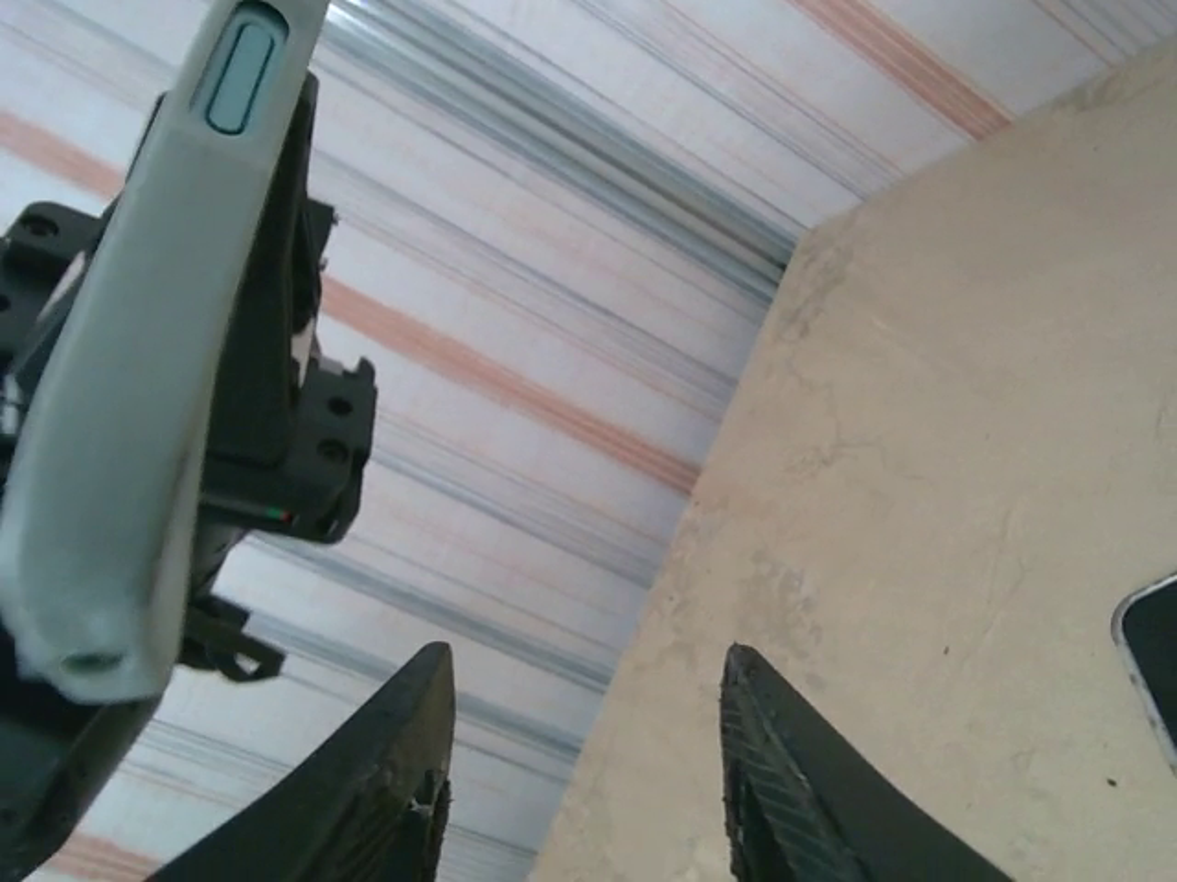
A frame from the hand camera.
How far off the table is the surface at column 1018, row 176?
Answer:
0.0 centimetres.
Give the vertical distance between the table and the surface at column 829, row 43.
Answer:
13.1 centimetres.
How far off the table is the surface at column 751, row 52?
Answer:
16.8 centimetres.
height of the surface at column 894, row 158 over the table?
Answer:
2.2 centimetres.
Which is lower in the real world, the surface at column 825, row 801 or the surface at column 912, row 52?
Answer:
The surface at column 912, row 52.
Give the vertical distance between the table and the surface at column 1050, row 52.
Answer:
3.0 centimetres.
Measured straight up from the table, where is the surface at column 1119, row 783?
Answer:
0.0 centimetres.
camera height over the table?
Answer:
27.8 centimetres.
